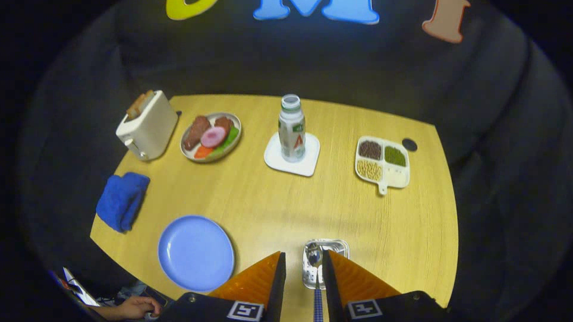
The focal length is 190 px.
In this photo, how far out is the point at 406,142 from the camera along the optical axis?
20.62 inches

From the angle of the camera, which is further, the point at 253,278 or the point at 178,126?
the point at 178,126

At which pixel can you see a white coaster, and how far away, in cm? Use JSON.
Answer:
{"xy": [292, 167], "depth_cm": 49.7}

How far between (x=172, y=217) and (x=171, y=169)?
0.613 ft

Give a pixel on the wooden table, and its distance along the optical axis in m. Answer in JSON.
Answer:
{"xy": [287, 206], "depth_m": 0.433}

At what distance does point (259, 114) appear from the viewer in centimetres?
66.3

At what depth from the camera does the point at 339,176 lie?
1.551 feet

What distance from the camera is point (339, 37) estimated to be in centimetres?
42.4

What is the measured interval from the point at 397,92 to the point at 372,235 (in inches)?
19.80

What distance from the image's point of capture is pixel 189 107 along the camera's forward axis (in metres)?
0.760

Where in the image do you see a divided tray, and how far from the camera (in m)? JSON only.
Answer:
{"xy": [383, 162], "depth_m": 0.474}

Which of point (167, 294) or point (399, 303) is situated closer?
point (399, 303)

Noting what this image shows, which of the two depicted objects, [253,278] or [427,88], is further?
[427,88]

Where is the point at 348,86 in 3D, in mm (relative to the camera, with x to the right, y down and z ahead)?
(193, -285, 574)

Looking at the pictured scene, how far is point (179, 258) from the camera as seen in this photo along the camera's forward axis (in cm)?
35.1

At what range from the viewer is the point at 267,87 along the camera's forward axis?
0.680 meters

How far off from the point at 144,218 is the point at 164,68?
2.379 ft

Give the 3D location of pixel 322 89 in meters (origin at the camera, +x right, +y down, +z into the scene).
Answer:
(0.117, -0.284, 0.620)

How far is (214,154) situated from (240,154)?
7.4cm

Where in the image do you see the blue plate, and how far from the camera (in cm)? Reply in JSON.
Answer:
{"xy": [196, 252], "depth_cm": 36.3}

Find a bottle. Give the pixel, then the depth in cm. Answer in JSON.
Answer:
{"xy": [292, 129], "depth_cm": 40.4}

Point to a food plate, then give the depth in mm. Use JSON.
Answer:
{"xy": [210, 136], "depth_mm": 571}

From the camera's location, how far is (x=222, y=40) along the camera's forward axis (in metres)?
0.509
